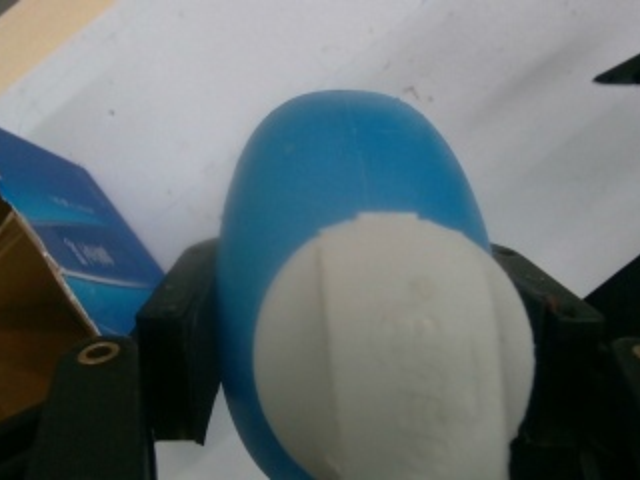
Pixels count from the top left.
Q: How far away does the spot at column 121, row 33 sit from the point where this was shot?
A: Approx. 42.9 centimetres.
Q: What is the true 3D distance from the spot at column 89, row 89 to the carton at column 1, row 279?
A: Approx. 22.7 centimetres.
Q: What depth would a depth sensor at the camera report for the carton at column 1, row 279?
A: Approx. 28.7 centimetres.
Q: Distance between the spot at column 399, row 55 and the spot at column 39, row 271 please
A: Approx. 36.4 centimetres.
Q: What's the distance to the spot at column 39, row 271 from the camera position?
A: Approx. 32.1 centimetres.
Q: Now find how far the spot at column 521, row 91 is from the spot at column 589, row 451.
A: Approx. 40.3 centimetres.
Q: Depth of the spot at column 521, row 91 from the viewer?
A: Approx. 40.7 centimetres.
